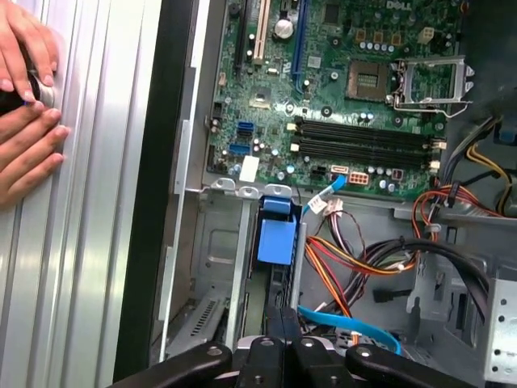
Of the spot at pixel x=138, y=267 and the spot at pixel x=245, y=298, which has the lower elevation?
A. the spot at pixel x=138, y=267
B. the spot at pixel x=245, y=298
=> B. the spot at pixel x=245, y=298
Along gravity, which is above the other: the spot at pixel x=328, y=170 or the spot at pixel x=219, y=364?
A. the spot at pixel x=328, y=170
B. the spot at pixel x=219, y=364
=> B. the spot at pixel x=219, y=364
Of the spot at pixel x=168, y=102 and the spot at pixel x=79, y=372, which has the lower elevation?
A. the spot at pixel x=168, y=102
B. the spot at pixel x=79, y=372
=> B. the spot at pixel x=79, y=372
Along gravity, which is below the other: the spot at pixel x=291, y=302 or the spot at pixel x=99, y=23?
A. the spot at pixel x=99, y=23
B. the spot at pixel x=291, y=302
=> A. the spot at pixel x=99, y=23
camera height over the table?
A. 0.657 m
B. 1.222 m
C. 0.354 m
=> C. 0.354 m
